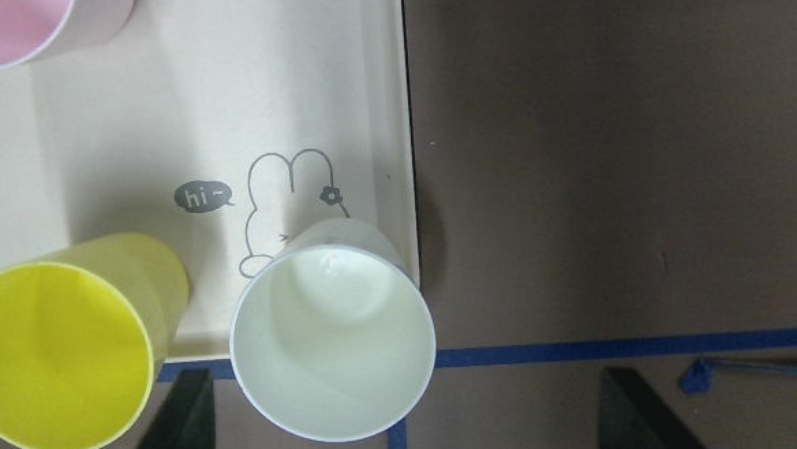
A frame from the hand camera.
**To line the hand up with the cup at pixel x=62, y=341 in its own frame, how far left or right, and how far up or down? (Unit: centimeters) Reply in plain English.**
It's 14.9 centimetres left and 4.1 centimetres down.

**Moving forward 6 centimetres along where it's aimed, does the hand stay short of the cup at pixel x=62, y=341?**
yes

